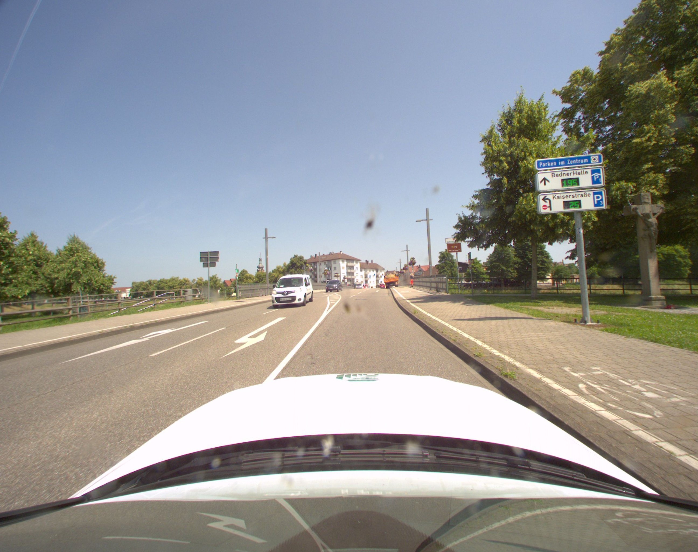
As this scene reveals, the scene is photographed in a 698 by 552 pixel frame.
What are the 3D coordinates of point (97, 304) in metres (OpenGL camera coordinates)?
(-11.25, -1.29, -11.46)

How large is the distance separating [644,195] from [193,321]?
1752 cm

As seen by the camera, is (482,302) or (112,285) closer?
(482,302)

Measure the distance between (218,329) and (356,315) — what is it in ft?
15.4

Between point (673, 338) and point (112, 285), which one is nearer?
point (673, 338)

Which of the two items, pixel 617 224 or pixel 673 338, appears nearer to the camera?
pixel 673 338

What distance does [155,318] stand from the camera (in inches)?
436

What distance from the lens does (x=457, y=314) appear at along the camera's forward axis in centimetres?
839

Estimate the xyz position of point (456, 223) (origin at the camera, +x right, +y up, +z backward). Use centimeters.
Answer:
(528, 258, -1345)

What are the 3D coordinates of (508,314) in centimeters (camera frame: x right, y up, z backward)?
(467, -118, -787)

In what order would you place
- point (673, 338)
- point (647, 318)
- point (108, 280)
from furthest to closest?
point (108, 280), point (647, 318), point (673, 338)

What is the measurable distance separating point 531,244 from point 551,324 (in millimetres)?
7442

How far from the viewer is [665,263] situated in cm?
7805

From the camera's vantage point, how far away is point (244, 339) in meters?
6.44

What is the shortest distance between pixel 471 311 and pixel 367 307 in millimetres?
4964

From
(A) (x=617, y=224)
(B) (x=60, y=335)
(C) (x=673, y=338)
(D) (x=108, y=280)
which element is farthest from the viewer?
(D) (x=108, y=280)

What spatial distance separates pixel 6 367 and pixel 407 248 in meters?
42.8

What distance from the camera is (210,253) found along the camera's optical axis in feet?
60.3

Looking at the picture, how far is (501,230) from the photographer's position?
482 inches

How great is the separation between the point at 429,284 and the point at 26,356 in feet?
72.8

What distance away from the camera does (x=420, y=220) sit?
22406 millimetres

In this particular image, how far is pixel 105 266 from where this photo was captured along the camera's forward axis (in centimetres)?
3032

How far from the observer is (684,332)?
4811 millimetres
